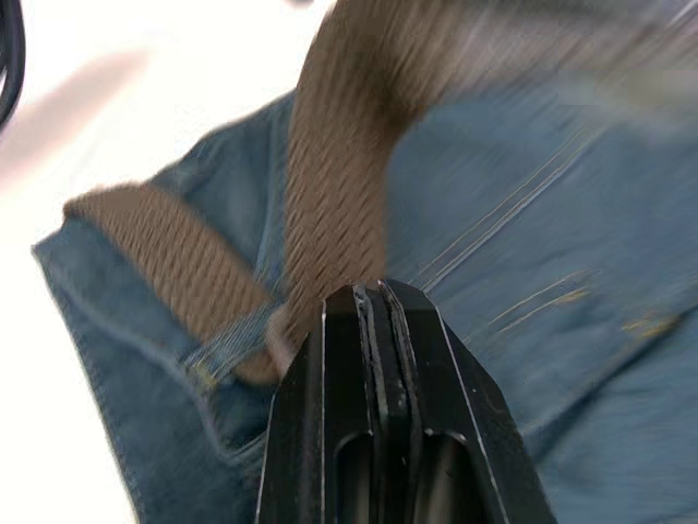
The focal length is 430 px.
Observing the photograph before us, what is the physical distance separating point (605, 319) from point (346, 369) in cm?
14.7

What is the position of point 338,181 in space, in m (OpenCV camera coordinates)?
(-0.002, -0.019, 0.106)

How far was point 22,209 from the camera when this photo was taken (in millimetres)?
249

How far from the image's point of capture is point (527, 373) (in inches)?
6.34

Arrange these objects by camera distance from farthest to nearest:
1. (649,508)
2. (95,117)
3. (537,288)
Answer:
(95,117) → (537,288) → (649,508)

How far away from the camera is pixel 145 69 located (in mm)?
307

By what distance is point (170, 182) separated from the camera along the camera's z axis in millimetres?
201

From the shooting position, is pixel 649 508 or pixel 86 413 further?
pixel 86 413

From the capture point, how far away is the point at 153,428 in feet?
0.523

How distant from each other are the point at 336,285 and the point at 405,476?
4.7 cm

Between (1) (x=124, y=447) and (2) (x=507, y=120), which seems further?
(2) (x=507, y=120)

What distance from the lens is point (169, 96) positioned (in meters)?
0.289

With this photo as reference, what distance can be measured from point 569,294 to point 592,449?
5.7 centimetres

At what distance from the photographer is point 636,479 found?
0.145 metres

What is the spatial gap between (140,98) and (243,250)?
18.2 centimetres

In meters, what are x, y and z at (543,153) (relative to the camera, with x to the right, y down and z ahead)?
(0.090, -0.049, 0.196)

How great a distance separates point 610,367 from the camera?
0.527ft

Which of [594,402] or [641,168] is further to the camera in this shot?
[641,168]

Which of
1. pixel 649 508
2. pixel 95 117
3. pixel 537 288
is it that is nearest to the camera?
pixel 649 508

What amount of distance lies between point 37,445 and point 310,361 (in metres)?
0.173

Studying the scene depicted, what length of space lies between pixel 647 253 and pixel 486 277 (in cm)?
6.8

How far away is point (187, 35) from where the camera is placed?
0.323 metres

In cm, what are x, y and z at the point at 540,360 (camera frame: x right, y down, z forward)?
(7.3, 3.8, 16.3)
